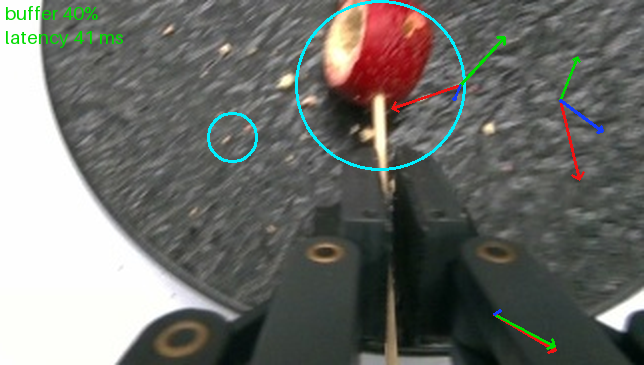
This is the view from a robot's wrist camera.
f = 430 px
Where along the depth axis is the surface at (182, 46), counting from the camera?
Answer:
12.8 centimeters
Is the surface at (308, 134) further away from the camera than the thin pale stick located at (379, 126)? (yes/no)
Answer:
yes
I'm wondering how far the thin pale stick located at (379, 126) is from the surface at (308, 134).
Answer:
2.8 centimeters
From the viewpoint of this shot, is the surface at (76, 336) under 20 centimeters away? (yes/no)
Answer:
yes
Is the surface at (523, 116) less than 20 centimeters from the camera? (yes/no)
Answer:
yes
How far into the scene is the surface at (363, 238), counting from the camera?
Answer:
7.6 centimeters
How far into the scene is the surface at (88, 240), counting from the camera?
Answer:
12.6 centimeters
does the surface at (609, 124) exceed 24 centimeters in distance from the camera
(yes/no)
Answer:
no
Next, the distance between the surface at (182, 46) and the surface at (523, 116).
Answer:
10.4 centimeters
